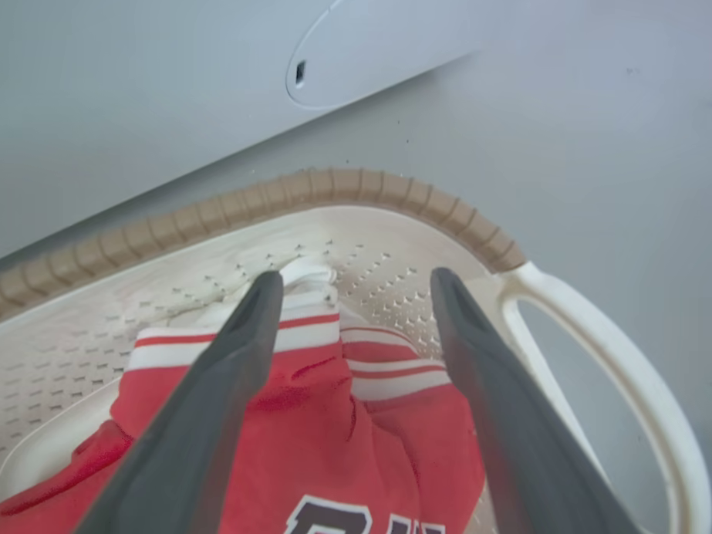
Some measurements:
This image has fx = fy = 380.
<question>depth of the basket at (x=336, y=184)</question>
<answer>13 centimeters</answer>
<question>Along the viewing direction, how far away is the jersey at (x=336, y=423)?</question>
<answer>17 centimeters</answer>
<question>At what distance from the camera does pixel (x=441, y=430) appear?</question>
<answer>18 centimeters</answer>
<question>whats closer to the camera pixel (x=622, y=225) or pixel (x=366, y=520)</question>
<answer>pixel (x=366, y=520)</answer>
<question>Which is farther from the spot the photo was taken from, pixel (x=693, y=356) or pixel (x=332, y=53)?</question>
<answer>pixel (x=693, y=356)</answer>
